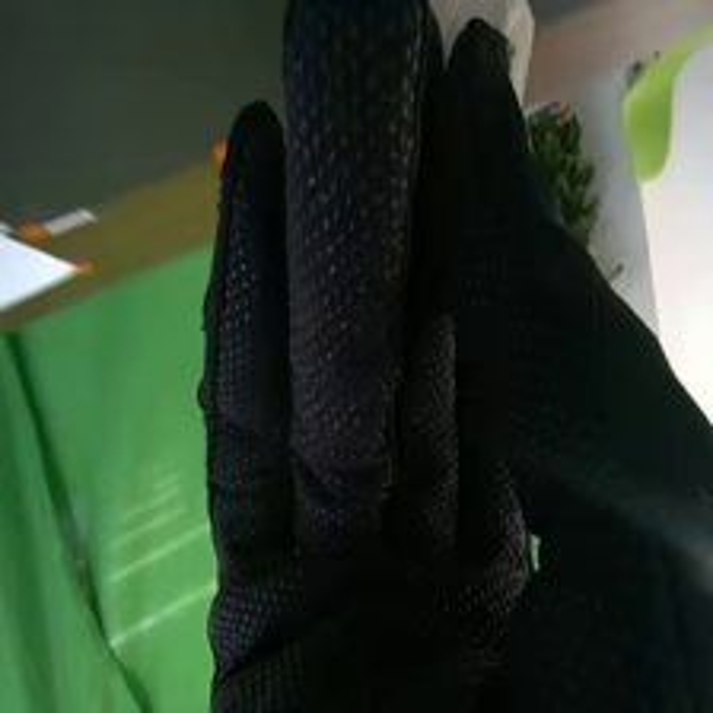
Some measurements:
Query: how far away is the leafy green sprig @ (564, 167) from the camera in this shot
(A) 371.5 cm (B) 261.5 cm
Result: (B) 261.5 cm
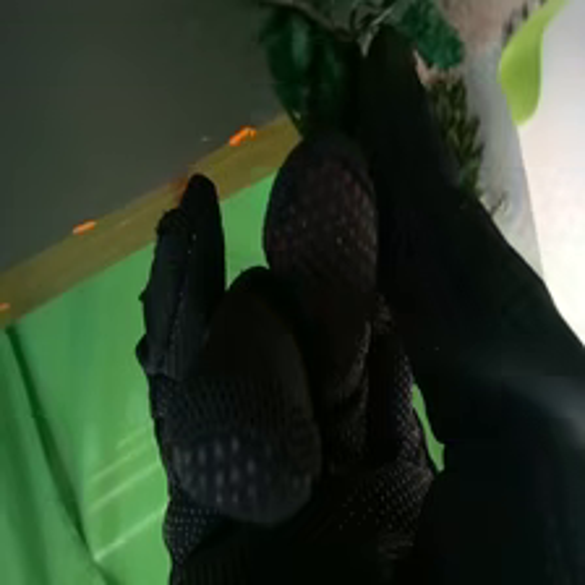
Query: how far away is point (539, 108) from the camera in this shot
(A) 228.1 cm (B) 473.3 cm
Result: (A) 228.1 cm
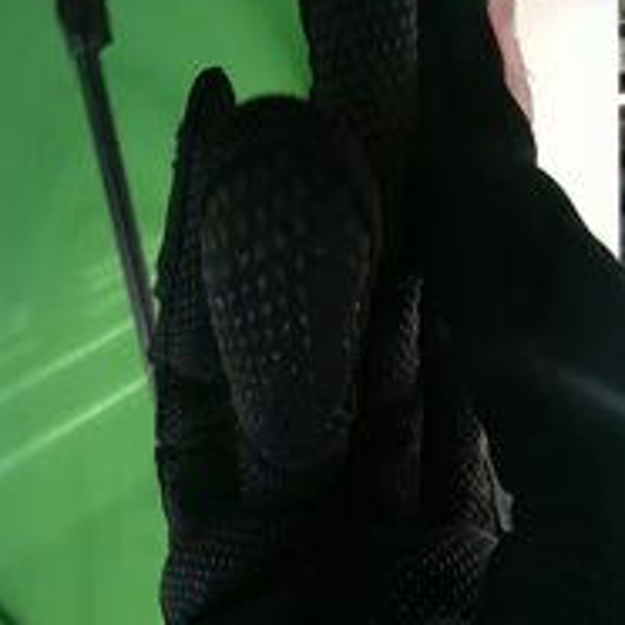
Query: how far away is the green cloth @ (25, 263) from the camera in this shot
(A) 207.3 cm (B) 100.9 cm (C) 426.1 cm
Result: (B) 100.9 cm
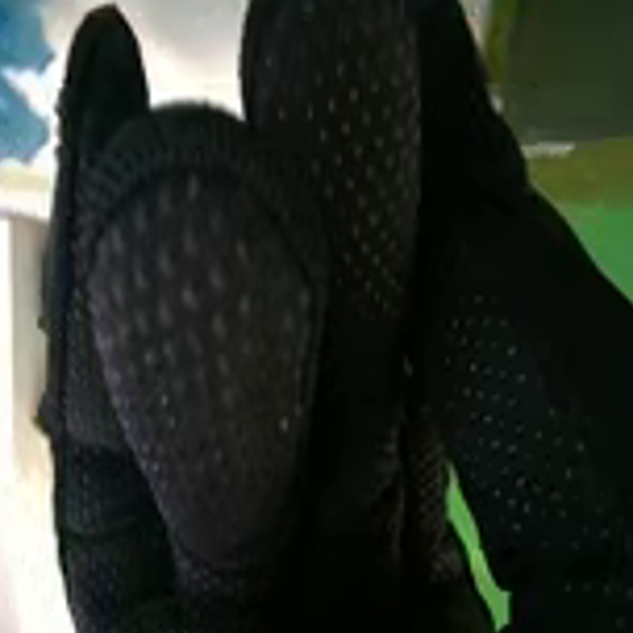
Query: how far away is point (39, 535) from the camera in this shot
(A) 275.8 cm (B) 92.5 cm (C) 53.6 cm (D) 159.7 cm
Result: (A) 275.8 cm
